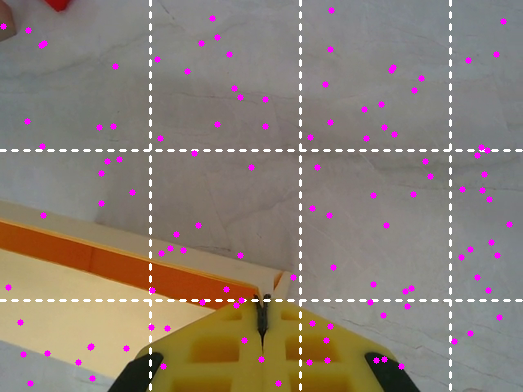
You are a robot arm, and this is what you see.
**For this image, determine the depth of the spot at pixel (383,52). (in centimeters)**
Roughly 23.0 cm

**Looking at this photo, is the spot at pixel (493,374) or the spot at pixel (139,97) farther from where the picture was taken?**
The spot at pixel (139,97)

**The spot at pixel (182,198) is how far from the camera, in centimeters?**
Roughly 23.7 cm

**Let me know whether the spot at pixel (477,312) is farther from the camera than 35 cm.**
Nope

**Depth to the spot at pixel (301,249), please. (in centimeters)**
Roughly 22.0 cm

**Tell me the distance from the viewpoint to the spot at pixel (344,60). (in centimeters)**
Roughly 23.3 cm

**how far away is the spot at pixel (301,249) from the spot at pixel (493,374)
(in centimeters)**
Roughly 13.8 cm

